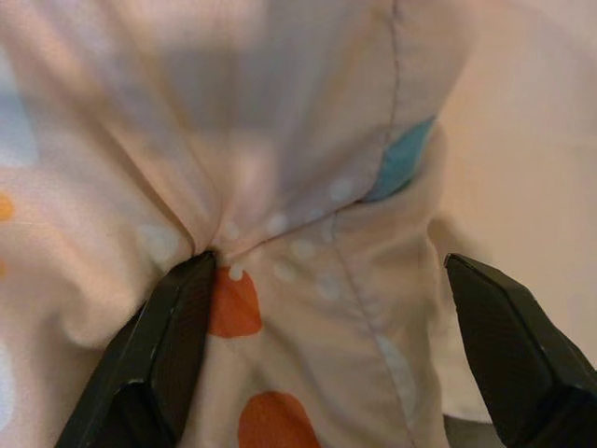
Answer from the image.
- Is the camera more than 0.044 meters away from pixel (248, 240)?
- yep
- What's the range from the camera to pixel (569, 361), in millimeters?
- approximately 67 millimeters
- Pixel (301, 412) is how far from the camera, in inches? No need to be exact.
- approximately 4 inches
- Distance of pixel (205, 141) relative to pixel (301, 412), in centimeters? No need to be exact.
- approximately 7 centimeters
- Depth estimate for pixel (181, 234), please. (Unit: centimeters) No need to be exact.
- approximately 9 centimeters
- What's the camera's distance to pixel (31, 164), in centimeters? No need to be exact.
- approximately 7 centimeters
